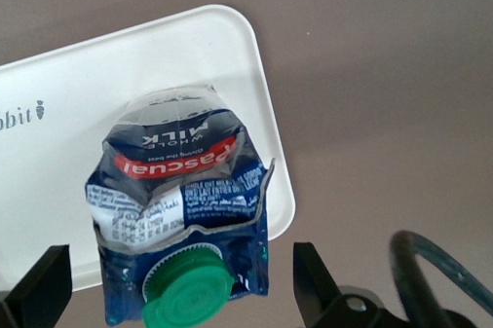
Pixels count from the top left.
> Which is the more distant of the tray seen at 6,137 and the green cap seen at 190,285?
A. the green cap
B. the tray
B
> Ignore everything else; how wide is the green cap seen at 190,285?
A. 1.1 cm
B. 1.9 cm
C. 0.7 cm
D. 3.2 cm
D
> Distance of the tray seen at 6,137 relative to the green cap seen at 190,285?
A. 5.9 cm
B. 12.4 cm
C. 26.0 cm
C
